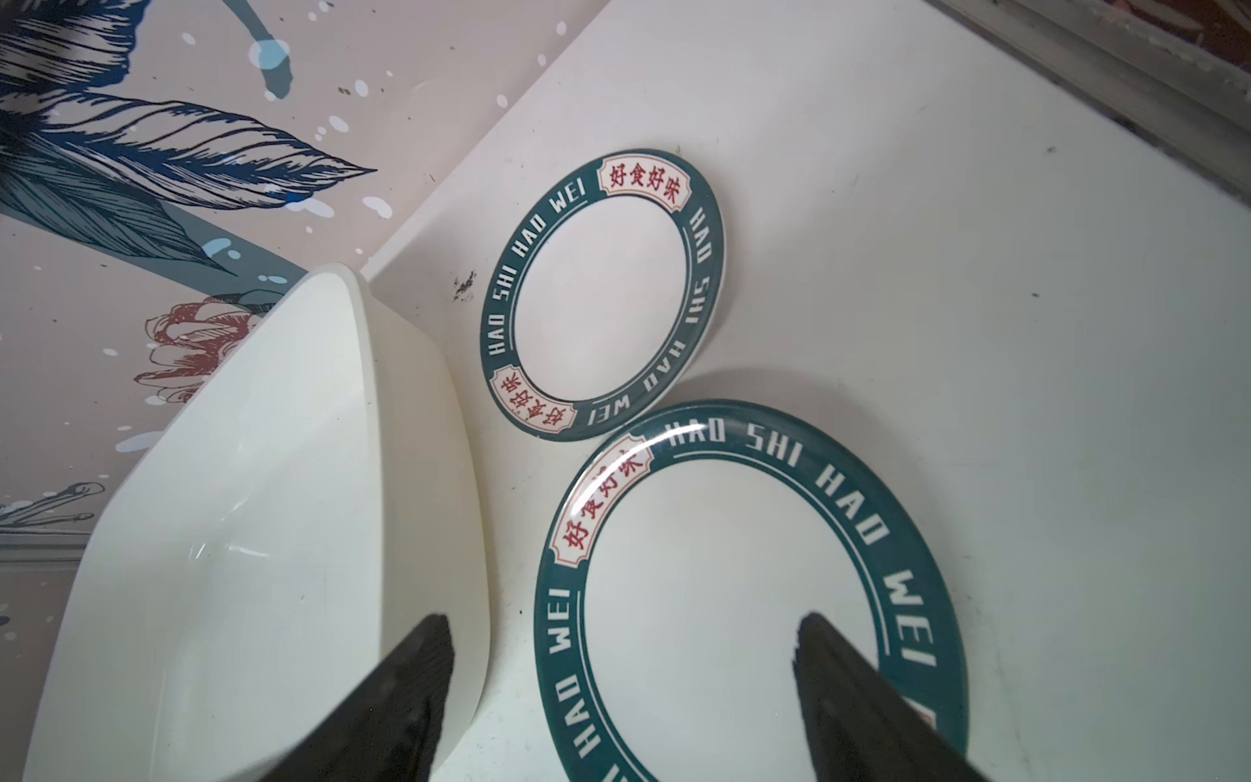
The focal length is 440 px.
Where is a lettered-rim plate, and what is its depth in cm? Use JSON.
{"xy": [653, 174], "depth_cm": 27.4}
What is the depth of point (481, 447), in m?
0.304
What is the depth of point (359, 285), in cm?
27.1
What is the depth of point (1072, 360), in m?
0.159
